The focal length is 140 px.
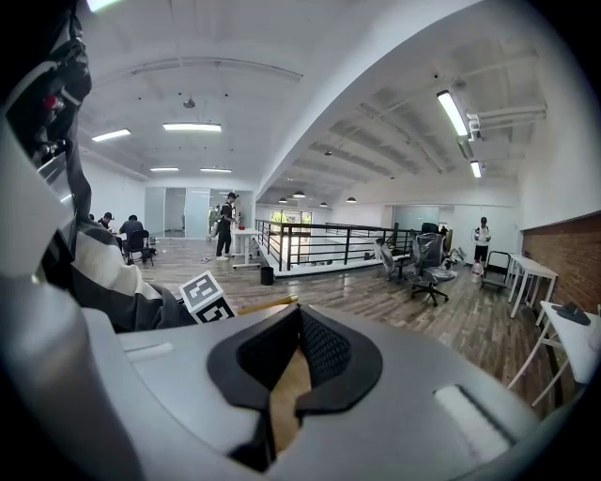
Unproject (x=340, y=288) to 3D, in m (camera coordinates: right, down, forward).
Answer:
(0.657, 0.895, 2.203)

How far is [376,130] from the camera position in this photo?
2772mm

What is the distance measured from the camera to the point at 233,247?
374.5 centimetres

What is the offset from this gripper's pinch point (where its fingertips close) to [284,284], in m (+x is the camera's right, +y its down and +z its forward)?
(-0.267, 0.777, 2.180)

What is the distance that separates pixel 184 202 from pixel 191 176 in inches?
46.06

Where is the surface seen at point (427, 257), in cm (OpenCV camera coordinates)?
(207.9, 38.2, 184.4)

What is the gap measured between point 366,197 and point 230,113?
5225mm

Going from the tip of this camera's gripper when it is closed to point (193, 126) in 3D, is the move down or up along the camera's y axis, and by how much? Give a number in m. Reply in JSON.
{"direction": "up", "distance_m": 2.246}

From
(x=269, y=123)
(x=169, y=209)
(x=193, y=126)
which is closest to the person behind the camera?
(x=193, y=126)

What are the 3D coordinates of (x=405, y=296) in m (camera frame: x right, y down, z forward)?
(1.677, 0.992, 1.864)

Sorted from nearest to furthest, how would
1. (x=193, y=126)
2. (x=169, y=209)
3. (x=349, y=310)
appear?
(x=349, y=310) → (x=193, y=126) → (x=169, y=209)

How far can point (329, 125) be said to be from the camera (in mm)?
1295

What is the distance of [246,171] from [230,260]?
4128 millimetres

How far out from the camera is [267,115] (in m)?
2.74

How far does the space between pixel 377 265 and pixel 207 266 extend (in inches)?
165.53

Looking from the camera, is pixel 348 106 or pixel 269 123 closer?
pixel 348 106

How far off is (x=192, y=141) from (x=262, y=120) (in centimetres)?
272.5

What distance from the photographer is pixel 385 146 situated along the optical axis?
3402 mm

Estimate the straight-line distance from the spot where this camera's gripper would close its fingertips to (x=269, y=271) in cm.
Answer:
225.8

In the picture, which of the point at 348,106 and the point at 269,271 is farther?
the point at 269,271

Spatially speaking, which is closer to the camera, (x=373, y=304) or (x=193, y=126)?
(x=373, y=304)

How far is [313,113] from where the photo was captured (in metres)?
1.30

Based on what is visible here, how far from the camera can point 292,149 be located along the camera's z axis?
76.34 inches

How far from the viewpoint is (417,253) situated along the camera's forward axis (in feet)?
6.42

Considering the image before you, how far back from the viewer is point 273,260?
10.170 feet

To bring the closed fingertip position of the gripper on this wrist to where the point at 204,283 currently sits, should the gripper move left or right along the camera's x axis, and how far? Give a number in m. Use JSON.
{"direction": "left", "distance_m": 0.164}

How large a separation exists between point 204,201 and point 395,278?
6809 mm
